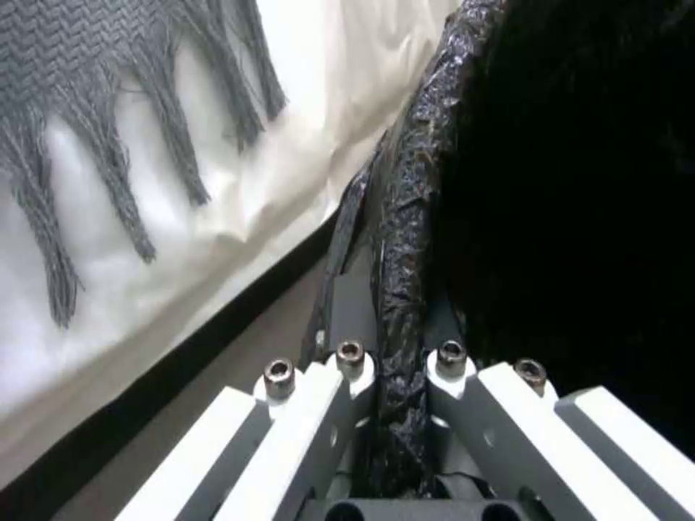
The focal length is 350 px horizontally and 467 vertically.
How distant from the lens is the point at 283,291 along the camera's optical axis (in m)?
0.492

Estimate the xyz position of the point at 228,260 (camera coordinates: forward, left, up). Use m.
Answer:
(0.329, 0.112, 0.003)

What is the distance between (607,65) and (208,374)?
0.432 meters

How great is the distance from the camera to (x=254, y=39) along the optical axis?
0.299m

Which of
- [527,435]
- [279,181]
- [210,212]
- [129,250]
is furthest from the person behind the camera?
[279,181]

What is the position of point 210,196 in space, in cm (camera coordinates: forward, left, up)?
(29.3, 11.5, 4.2)

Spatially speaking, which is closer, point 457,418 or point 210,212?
point 457,418

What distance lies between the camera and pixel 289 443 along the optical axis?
0.070m

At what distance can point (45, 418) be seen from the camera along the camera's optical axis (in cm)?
25.3

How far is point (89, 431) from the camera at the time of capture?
1.053 ft

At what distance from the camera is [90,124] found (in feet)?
0.776

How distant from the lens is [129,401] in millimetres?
342

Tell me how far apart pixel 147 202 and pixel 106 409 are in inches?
6.55

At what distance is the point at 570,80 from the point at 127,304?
0.304 meters

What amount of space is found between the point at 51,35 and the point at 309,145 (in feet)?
0.660

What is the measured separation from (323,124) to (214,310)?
0.178 m

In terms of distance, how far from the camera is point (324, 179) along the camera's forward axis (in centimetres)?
39.0

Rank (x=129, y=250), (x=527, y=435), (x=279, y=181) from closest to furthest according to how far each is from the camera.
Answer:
(x=527, y=435) < (x=129, y=250) < (x=279, y=181)

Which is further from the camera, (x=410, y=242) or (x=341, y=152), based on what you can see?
(x=341, y=152)

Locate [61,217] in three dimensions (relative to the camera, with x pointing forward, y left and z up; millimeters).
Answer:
(232, 190, 23)

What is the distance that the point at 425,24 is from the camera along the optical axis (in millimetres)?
499

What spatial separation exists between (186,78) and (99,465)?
29.8 centimetres

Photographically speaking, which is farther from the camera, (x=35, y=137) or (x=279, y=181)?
(x=279, y=181)
